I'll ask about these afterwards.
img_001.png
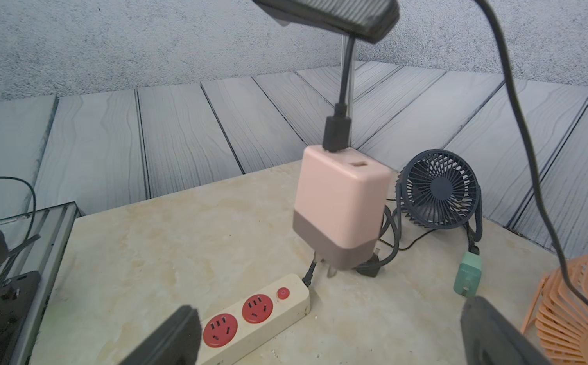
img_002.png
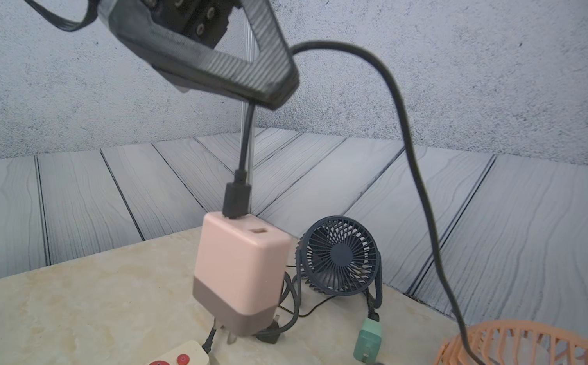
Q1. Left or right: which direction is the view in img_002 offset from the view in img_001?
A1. right

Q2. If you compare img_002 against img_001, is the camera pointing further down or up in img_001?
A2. down

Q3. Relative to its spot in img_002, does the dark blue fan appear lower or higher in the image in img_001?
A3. higher

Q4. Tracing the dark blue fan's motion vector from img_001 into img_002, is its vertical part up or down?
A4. down

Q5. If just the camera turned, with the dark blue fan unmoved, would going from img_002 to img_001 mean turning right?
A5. no

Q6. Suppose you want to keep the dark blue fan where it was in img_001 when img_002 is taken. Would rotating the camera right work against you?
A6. yes

